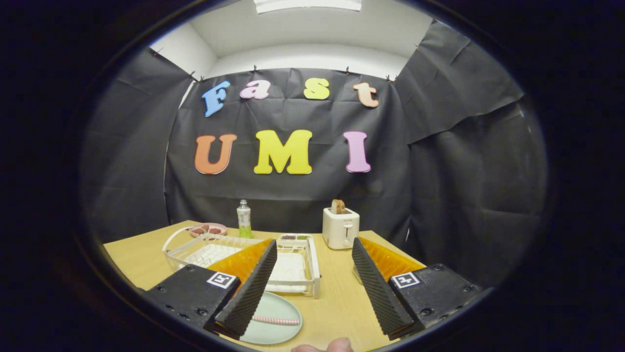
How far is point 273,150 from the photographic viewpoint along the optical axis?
2.913 ft

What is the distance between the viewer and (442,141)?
653 mm

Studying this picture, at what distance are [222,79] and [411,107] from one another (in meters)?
1.50

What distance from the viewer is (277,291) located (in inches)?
10.37

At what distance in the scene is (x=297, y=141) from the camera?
91.3cm

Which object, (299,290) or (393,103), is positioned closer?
(299,290)

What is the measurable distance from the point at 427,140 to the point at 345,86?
2.371 feet

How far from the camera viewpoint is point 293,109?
2.945 feet

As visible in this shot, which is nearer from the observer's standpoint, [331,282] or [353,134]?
[331,282]

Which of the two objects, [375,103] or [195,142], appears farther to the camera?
[375,103]

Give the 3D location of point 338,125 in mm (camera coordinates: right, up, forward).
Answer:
(135, 397, 944)

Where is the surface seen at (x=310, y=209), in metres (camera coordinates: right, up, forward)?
(-0.036, -0.191, 0.900)

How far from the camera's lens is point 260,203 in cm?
85.8

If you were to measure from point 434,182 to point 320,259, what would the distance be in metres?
0.79

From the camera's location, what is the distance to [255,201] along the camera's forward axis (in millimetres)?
855

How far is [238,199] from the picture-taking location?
2.748 feet

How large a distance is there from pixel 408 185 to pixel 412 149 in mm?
295
